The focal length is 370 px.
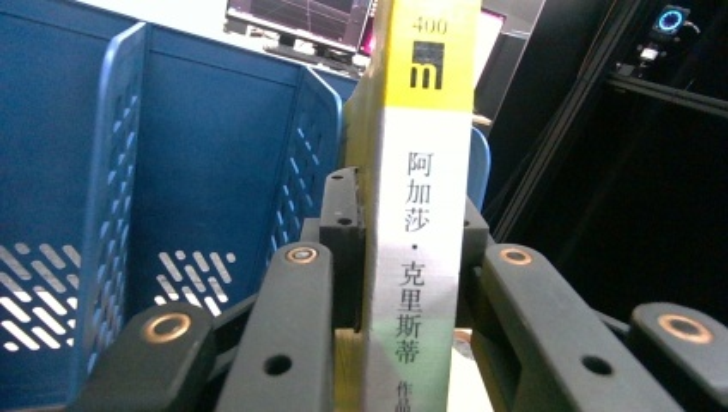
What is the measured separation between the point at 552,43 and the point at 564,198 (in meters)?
0.598

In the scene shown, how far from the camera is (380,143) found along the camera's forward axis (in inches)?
2.78

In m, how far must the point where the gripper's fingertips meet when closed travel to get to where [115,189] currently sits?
0.123

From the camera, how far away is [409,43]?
69mm

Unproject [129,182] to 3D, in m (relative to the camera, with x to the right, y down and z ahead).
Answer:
(-0.121, -0.012, 0.191)

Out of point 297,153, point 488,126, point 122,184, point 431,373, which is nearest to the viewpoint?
point 431,373

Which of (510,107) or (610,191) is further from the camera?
(510,107)

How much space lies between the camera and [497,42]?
69.83 inches

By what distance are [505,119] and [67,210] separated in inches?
64.44

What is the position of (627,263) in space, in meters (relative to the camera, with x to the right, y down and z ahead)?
(0.900, 0.196, 1.262)

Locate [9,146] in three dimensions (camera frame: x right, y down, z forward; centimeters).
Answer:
(-17.9, -3.0, 18.7)

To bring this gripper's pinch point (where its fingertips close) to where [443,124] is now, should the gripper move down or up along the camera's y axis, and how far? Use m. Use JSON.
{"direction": "up", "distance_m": 0.017}

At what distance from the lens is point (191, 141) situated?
21.4 cm

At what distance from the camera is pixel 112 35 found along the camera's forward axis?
0.586ft

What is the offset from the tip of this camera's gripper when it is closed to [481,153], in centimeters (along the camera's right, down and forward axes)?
(4.9, -2.8, 7.4)

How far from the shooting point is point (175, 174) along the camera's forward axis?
0.721 ft

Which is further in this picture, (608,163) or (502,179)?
(502,179)

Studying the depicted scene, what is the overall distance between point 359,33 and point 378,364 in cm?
175.1

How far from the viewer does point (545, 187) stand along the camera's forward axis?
1.524 m

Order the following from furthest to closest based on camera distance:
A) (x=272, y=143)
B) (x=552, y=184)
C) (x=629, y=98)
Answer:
(x=552, y=184) → (x=629, y=98) → (x=272, y=143)

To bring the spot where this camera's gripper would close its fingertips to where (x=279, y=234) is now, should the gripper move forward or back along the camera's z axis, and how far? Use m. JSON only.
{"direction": "forward", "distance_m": 0.112}

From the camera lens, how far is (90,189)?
0.389ft

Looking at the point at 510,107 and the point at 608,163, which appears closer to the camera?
the point at 608,163

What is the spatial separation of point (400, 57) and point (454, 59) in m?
0.010

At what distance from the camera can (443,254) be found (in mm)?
73

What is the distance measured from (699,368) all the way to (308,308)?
0.180ft

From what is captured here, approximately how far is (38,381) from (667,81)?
1541mm
